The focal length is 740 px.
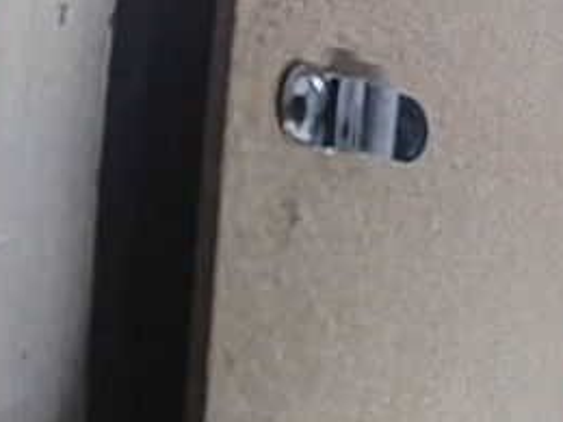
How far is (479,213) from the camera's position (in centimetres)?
15.0

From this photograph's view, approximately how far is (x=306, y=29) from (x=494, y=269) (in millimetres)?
93

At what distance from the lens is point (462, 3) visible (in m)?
0.135

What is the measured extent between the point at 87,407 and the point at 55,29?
0.037 meters

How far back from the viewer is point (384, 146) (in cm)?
9.7

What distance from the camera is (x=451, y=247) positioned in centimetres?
13.7

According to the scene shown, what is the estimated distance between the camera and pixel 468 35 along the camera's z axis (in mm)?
139

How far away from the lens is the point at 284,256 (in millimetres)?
86

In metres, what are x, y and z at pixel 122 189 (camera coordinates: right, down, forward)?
(-0.016, -0.002, 0.074)

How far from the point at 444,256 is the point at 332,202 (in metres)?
0.045

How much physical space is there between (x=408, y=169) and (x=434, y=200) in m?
0.013

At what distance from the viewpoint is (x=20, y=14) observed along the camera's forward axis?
6.2 centimetres

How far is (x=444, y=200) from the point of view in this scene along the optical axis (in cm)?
13.2

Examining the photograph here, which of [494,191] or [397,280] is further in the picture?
[494,191]

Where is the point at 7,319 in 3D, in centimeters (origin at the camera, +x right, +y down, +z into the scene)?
(-2.4, 0.9, 6.2)

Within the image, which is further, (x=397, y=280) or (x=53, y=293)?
(x=397, y=280)

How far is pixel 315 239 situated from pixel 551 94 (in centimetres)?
13.2

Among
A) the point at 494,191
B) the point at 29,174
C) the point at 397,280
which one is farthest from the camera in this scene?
the point at 494,191

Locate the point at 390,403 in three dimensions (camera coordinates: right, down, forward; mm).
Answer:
(18, 31, 118)

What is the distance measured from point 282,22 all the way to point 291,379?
43 millimetres

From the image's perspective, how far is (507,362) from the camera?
0.179 meters

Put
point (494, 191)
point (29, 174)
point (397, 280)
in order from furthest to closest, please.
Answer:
1. point (494, 191)
2. point (397, 280)
3. point (29, 174)

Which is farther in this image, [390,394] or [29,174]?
[390,394]
